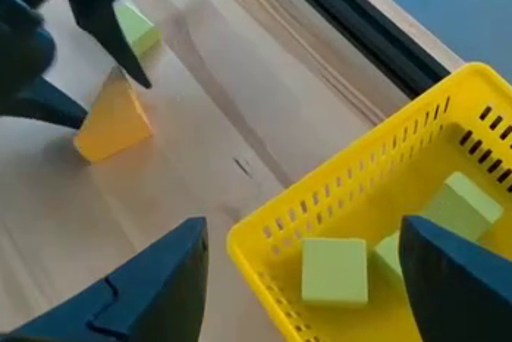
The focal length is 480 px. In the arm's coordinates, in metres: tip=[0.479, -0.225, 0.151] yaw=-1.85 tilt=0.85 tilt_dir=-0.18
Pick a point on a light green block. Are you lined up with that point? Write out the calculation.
Light green block: pixel (335, 286)
Where the gripper would land, going straight down: (318, 328)
Gap right in the image ≈ 0.008 m
Gap up in the image ≈ 0.015 m
Image right, in the arm's axes = (cos(yaw), sin(yaw)) = (cos(-1.85), sin(-1.85)) = (-0.276, -0.961)
Image up, in the arm's axes = (-sin(yaw), cos(yaw)) = (0.961, -0.276)
Move = gap right × image right + gap up × image up = 0.008 × (-0.276, -0.961) + 0.015 × (0.961, -0.276) = (0.012, -0.012) m
Target = tip + move = (0.479, -0.225) + (0.012, -0.012) = (0.491, -0.237) m
Length of the move = √(0.012² + (-0.012)²) = 0.017 m
Lined up (within 0.02 m)? 0.017 < 0.02, so yes
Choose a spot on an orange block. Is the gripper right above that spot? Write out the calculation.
Orange block: pixel (116, 126)
Where the gripper would land, going straight down: (318, 328)
Gap right in the image ≈ -0.114 m
Gap up in the image ≈ 0.111 m
Image right, in the arm's axes = (cos(yaw), sin(yaw)) = (cos(-1.85), sin(-1.85)) = (-0.276, -0.961)
Image up, in the arm's axes = (-sin(yaw), cos(yaw)) = (0.961, -0.276)
Move = gap right × image right + gap up × image up = -0.114 × (-0.276, -0.961) + 0.111 × (0.961, -0.276) = (0.138, 0.079) m
Target = tip + move = (0.479, -0.225) + (0.138, 0.079) = (0.617, -0.146) m
Length of the move = √(0.138² + 0.079²) = 0.159 m
Lined up (within 0.02 m)? 0.159 ≥ 0.02, so no
